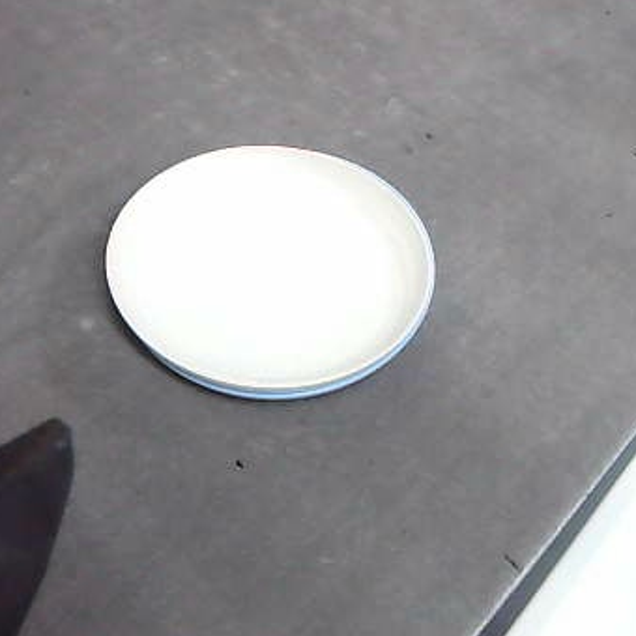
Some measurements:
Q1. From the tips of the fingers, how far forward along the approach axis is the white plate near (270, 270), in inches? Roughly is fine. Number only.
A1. 16

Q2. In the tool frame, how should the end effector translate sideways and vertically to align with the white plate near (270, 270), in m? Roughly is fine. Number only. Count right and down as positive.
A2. [-0.08, 0.15]

